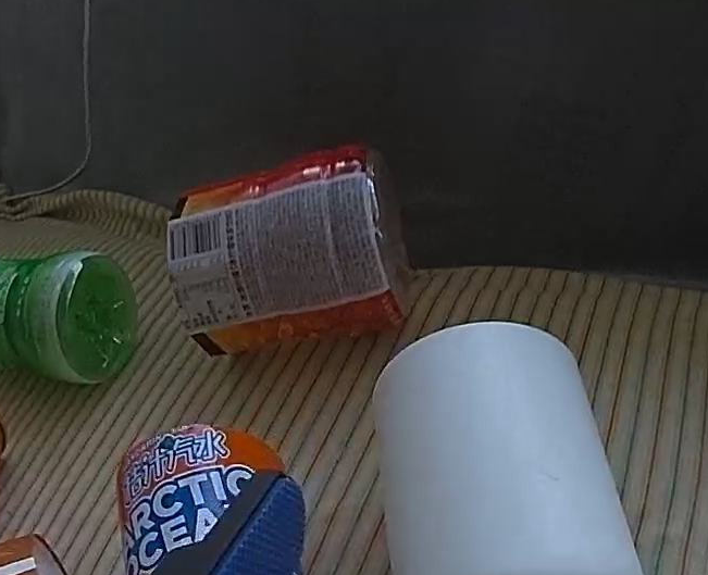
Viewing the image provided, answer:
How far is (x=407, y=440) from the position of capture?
195mm

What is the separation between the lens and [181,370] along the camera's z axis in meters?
0.333

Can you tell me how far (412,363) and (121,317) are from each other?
19.7cm

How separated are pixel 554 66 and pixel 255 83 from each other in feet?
0.572

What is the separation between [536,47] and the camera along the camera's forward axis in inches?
11.63

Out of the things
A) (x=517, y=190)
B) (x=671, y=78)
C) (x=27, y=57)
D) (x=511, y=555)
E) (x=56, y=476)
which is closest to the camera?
(x=511, y=555)

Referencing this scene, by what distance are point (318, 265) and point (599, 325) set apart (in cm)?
12.9

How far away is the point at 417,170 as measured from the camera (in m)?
0.364

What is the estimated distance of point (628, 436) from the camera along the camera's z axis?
0.241 metres

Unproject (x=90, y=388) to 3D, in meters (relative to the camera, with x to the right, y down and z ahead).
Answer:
(-0.145, 0.052, 0.340)

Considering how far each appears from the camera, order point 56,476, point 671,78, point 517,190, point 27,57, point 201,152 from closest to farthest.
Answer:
point 671,78 → point 56,476 → point 517,190 → point 201,152 → point 27,57

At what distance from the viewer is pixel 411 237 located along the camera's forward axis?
381 millimetres

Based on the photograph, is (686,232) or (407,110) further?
(407,110)

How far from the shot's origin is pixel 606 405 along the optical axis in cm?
25.5

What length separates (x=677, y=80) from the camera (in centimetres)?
27.3

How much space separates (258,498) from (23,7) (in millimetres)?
488

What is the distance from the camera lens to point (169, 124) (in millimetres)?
427

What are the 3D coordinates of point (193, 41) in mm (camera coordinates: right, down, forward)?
(-105, -145, 382)

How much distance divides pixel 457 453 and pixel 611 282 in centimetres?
17.3

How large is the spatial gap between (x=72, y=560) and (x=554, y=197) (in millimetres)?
294

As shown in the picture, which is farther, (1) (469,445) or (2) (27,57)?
(2) (27,57)

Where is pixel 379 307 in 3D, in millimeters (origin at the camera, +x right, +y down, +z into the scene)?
(10, 8, 281)

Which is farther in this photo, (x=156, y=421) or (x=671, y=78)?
(x=156, y=421)
